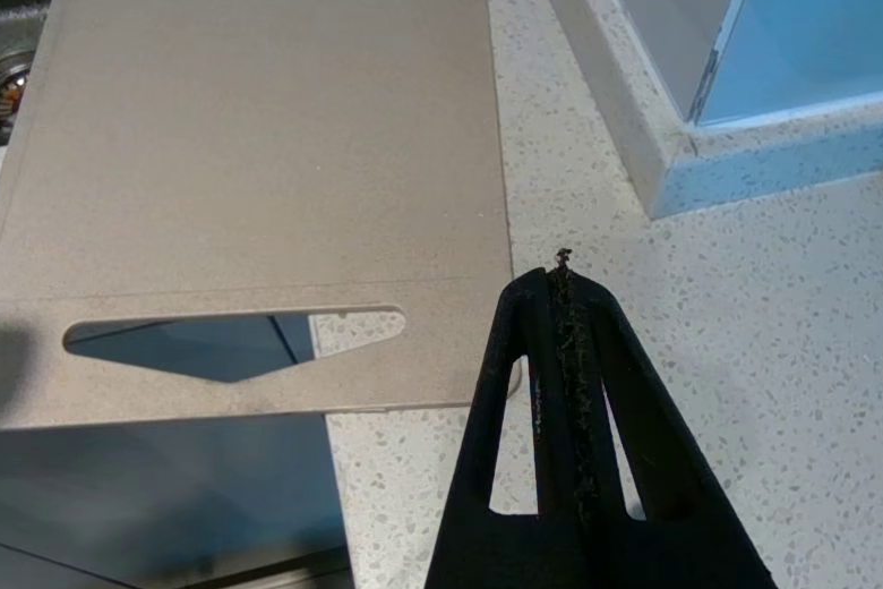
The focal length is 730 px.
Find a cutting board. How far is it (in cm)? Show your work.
Location: (254, 168)
Endpoints: (2, 172), (498, 145)
Size in pixels = √((498 − 2)² + (172 − 145)²) = 497 px
Real size ≈ 24.9 cm
Distance from the camera = focal length × real size / size in pixels = 730 × 24.9 / 497 = 36.6 cm
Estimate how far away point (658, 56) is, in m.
0.336
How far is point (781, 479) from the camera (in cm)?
30.2
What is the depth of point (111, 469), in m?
0.555
